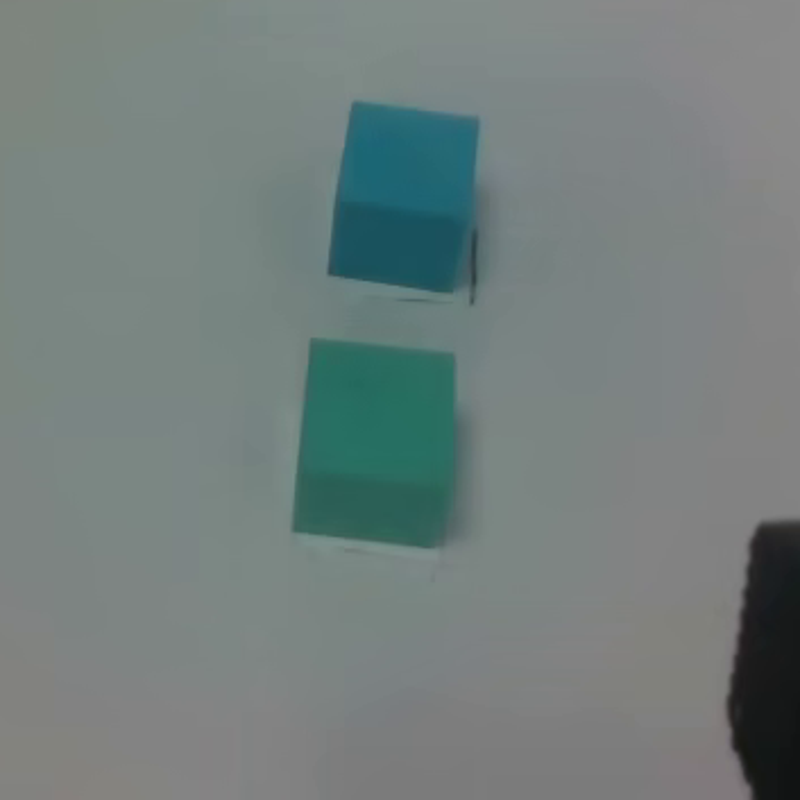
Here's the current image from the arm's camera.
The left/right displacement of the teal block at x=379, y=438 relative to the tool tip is 2 inches right.
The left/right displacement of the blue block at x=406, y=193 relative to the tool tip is 3 inches right.
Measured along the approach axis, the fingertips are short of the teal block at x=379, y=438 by 8 inches.
